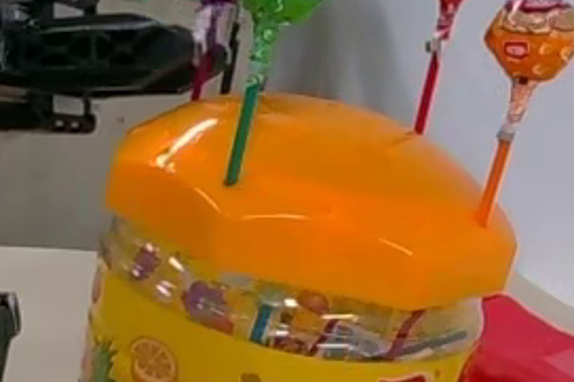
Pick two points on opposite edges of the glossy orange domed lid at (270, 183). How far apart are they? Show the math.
Real size ≈ 13.3 cm
Edges: (119, 150), (513, 238)
Size in pixels = sqrt((513 - 119)^2 + (238 - 150)^2) = 404 px
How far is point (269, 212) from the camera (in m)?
0.25
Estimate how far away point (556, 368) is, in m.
0.62
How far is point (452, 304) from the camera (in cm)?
26.6
